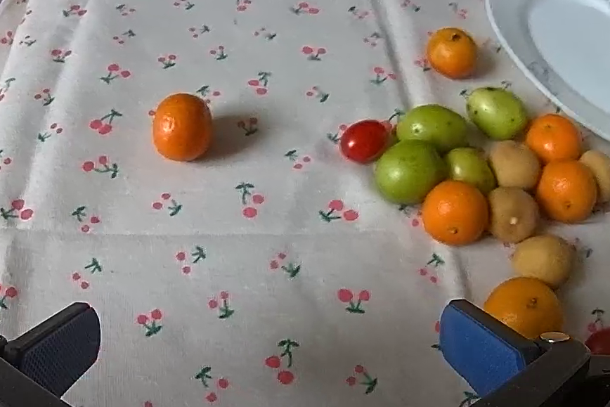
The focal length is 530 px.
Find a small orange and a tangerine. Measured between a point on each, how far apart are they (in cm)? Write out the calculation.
Small orange: at (183, 117), depth ≈ 23.7 cm
Tangerine: at (565, 190), depth ≈ 23.0 cm
Difference across the image ≈ 18.8 cm
Depth difference = 23.7 - 23.0 = 0.7 cm
Total distance = sqrt(difference across the image^2 + depth difference^2) = sqrt(18.8^2 + 0.7^2) = 18.8 cm
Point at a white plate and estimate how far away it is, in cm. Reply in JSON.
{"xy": [592, 48], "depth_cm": 32.9}
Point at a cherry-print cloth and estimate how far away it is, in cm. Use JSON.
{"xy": [268, 304], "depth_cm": 21.5}
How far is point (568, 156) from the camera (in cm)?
24.7
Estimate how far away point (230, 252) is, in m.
0.228
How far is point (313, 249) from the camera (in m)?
0.231
